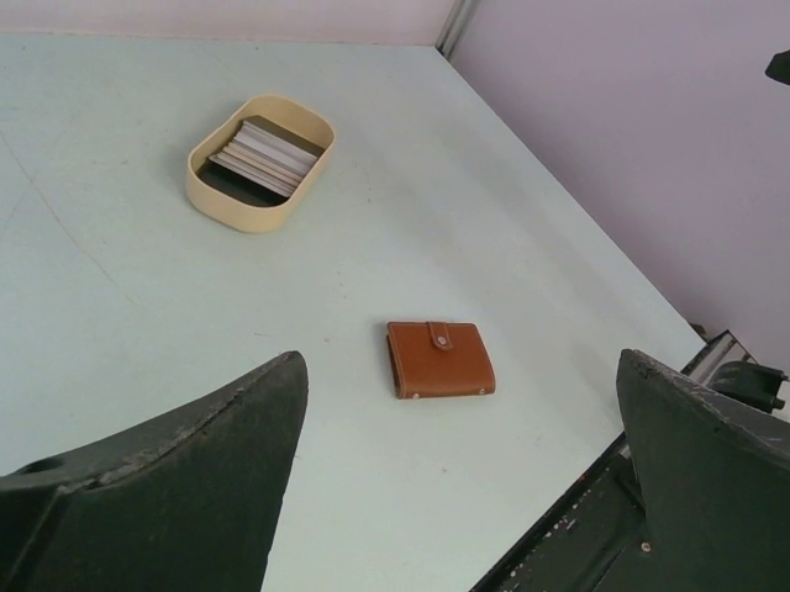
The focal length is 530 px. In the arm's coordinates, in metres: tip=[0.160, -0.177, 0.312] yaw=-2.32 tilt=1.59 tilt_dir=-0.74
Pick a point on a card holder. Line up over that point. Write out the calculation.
Card holder: at (441, 358)
Going straight down, the gripper lands at: (263, 588)
Error right in the image ≈ 0.117 m
Error up in the image ≈ 0.212 m
Image right, in the arm's axes = (cos(yaw), sin(yaw)) = (cos(-2.32), sin(-2.32)) = (-0.681, -0.732)
Image up, in the arm's axes = (-sin(yaw), cos(yaw)) = (0.732, -0.681)
Move = error right × image right + error up × image up = 0.117 × (-0.681, -0.732) + 0.212 × (0.732, -0.681) = (0.076, -0.230) m
New position = tip + move = (0.160, -0.177) + (0.076, -0.230) = (0.236, -0.407) m
Length of the move = √(0.076² + (-0.230)²) = 0.242 m
Lined up before moving (within 0.02 m)? 0.242 ≥ 0.02, so no
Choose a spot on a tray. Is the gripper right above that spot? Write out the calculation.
Tray: at (237, 213)
Going straight down, the gripper lands at: (263, 588)
Error right in the image ≈ -0.103 m
Error up in the image ≈ 0.304 m
Image right, in the arm's axes = (cos(yaw), sin(yaw)) = (cos(-2.32), sin(-2.32)) = (-0.681, -0.732)
Image up, in the arm's axes = (-sin(yaw), cos(yaw)) = (0.732, -0.681)
Move = error right × image right + error up × image up = -0.103 × (-0.681, -0.732) + 0.304 × (0.732, -0.681) = (0.293, -0.132) m
New position = tip + move = (0.160, -0.177) + (0.293, -0.132) = (0.453, -0.309) m
Length of the move = √(0.293² + (-0.132)²) = 0.321 m
Lined up (within 0.02 m)? 0.321 ≥ 0.02, so no
